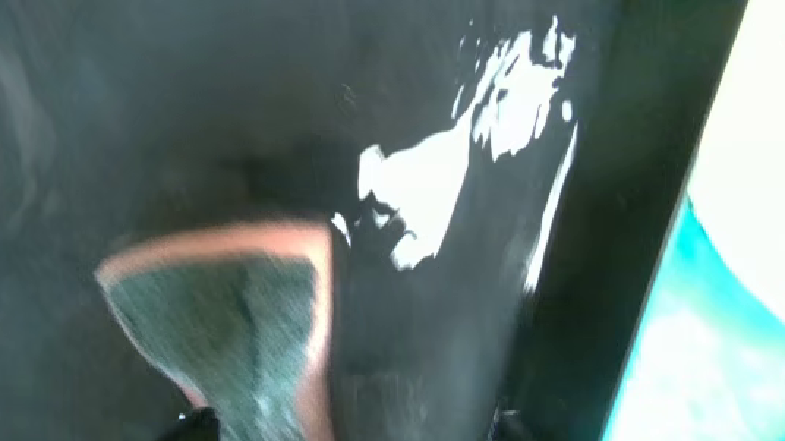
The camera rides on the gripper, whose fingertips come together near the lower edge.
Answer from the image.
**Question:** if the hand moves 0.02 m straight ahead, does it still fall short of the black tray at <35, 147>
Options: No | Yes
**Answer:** Yes

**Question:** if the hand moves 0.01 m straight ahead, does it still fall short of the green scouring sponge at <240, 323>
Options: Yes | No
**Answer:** Yes

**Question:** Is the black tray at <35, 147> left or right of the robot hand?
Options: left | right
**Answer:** left

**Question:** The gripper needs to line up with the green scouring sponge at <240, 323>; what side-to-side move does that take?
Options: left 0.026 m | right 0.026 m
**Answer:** left 0.026 m

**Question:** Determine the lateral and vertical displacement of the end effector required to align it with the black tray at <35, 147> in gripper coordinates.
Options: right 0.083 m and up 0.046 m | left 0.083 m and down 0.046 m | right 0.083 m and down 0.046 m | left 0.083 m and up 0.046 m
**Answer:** left 0.083 m and up 0.046 m

